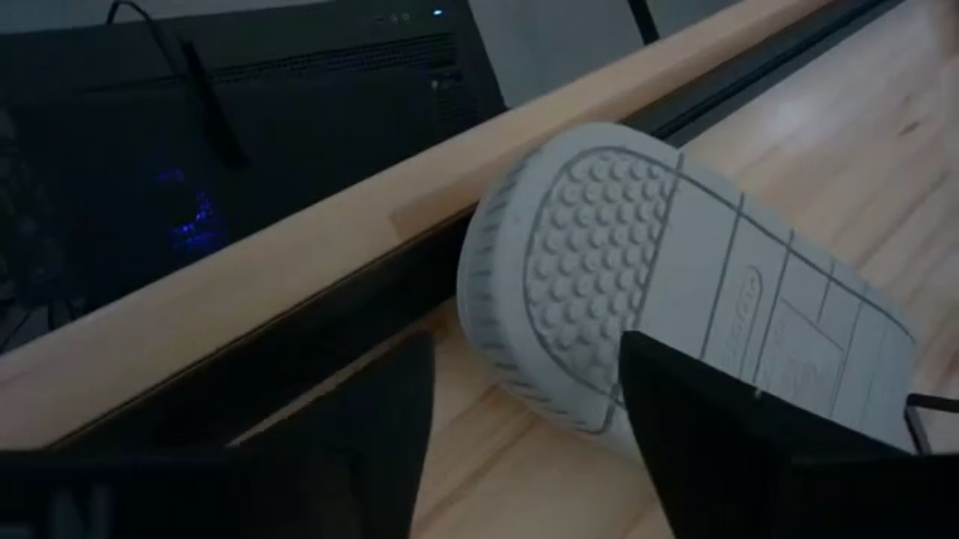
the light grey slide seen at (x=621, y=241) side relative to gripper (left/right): right
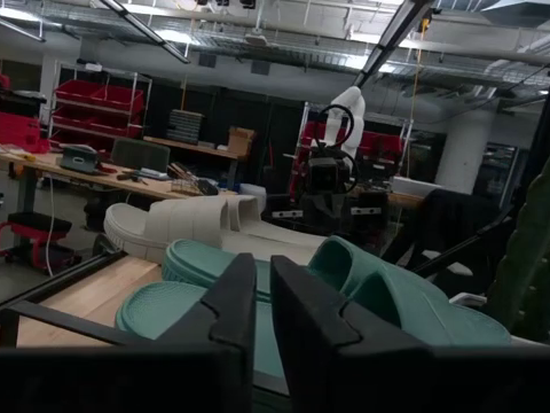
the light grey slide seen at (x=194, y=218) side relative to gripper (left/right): left
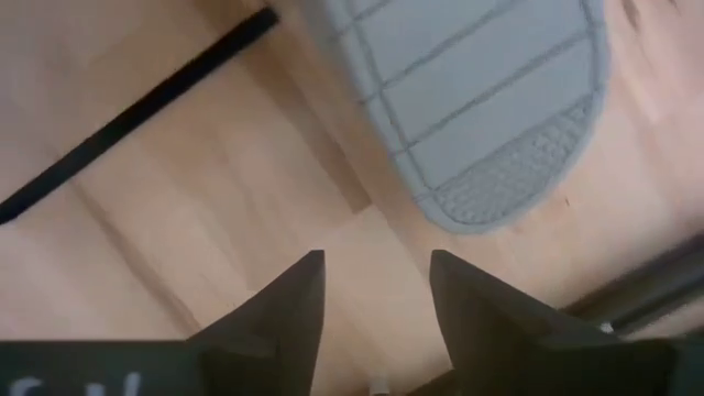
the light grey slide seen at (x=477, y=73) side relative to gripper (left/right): right
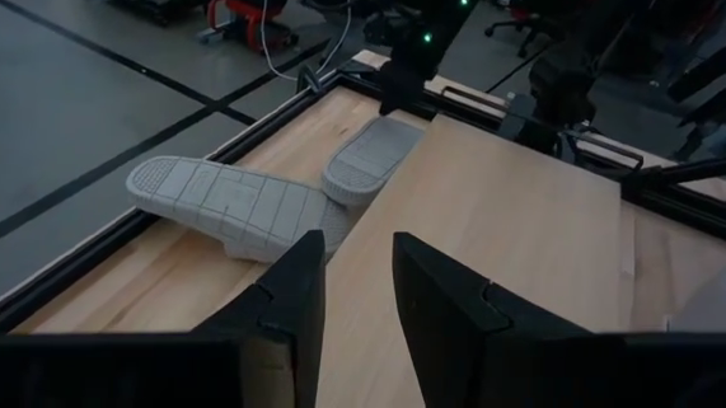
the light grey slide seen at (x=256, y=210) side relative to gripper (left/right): left
